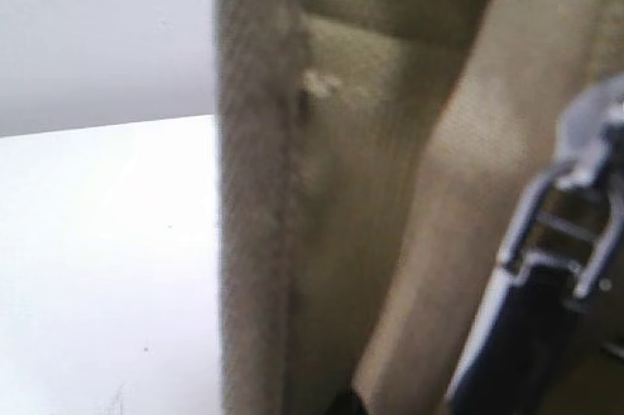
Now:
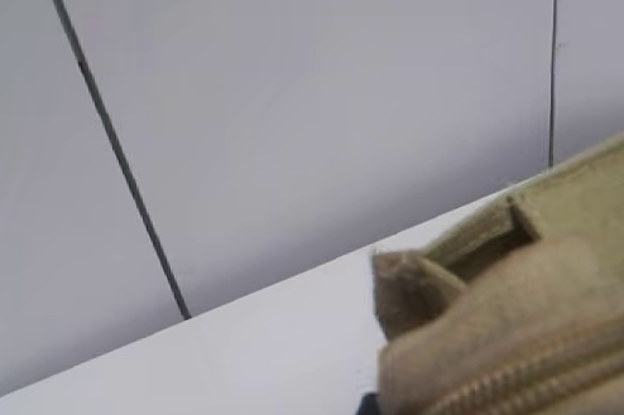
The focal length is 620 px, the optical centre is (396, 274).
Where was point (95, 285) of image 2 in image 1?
out of view
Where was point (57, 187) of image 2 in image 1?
out of view
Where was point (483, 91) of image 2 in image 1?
out of view
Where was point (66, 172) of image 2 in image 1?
out of view
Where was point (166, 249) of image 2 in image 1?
out of view
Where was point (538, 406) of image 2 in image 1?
moved
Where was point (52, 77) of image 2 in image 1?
out of view
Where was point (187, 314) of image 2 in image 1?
out of view
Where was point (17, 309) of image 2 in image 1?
out of view
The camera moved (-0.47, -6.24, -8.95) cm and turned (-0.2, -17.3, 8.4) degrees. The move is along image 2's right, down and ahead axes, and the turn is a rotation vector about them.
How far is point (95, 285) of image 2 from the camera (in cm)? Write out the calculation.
Same point in image 1: out of view, so can't triangulate
Depth ≈ 43.3 cm
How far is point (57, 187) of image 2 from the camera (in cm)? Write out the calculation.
Same point in image 1: out of view, so can't triangulate
Depth ≈ 39.1 cm
